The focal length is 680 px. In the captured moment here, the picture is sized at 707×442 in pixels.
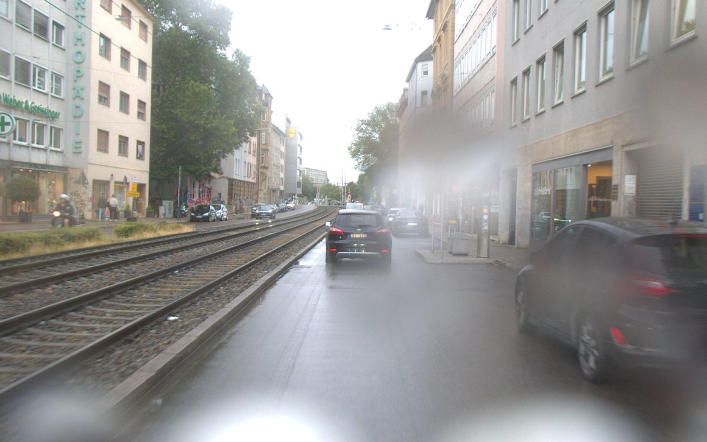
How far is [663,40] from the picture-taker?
46.8ft

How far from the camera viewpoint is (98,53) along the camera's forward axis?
48027 mm

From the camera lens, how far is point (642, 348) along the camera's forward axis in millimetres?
5736

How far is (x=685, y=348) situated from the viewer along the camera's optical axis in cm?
512

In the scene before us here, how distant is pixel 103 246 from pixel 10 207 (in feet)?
69.5

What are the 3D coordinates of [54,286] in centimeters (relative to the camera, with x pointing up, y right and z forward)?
(-116, -558, 1298)

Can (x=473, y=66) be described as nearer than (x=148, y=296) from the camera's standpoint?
No

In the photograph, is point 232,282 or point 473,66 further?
point 473,66

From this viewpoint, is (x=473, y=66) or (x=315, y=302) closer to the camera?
(x=315, y=302)

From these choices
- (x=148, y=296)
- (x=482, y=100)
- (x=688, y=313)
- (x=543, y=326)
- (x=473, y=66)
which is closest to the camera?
(x=688, y=313)

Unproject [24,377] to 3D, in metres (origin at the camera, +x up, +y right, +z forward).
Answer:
(-1.44, -3.17, 6.73)

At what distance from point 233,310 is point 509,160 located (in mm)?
21130

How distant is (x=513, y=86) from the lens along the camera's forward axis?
28583 mm

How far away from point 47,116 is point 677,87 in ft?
130

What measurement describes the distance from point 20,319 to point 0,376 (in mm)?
3082

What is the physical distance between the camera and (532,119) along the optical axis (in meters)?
25.2

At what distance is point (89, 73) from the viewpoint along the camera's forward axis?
46960 millimetres

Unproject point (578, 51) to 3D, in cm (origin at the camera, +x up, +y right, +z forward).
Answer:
(485, 674, 2020)

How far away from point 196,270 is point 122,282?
3.23 m

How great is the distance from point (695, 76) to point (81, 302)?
11.5m

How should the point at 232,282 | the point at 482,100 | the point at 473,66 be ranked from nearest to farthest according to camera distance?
1. the point at 232,282
2. the point at 482,100
3. the point at 473,66

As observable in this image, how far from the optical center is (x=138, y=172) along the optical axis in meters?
57.9

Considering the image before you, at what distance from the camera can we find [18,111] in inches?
1587
